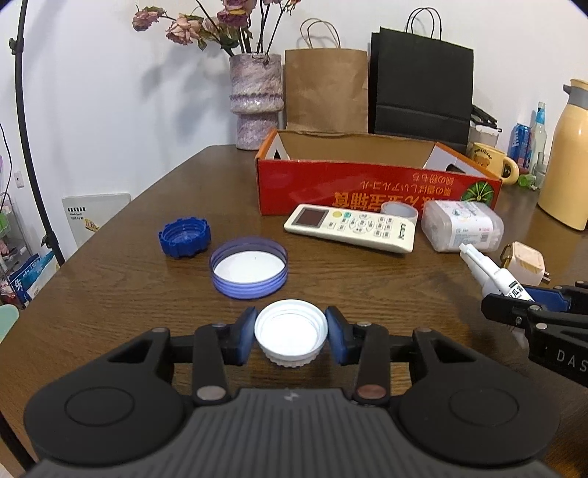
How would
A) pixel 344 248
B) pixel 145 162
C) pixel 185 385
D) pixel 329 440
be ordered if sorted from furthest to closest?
1. pixel 145 162
2. pixel 344 248
3. pixel 185 385
4. pixel 329 440

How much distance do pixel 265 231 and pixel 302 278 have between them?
8.7cm

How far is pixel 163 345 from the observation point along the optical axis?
0.268 feet

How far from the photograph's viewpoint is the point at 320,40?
1.844 ft

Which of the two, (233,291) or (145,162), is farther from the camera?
(145,162)

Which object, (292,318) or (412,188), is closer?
(292,318)

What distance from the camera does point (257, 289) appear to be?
8.11 inches

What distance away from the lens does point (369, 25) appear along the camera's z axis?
52.1 centimetres

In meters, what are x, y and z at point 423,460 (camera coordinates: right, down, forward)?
(0.024, 0.040, 0.035)

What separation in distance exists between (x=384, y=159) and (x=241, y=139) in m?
0.34

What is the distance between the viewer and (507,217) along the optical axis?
357 millimetres

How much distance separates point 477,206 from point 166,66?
82.7 centimetres

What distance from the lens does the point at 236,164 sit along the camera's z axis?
52.6 cm

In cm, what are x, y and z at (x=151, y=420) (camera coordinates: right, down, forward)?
(-3.0, 3.8, 4.4)

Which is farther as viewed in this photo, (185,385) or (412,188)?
(412,188)

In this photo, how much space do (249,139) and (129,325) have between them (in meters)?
0.54

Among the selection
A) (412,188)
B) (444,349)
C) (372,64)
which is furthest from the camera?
(372,64)

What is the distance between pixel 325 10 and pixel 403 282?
0.70m

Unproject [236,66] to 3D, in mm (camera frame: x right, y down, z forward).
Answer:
(-126, -404, 516)

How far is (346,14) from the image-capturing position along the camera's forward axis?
0.51 meters

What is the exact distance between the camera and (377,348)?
86mm

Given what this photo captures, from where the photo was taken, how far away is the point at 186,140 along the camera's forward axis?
2.415 feet

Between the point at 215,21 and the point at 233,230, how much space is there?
1.797ft
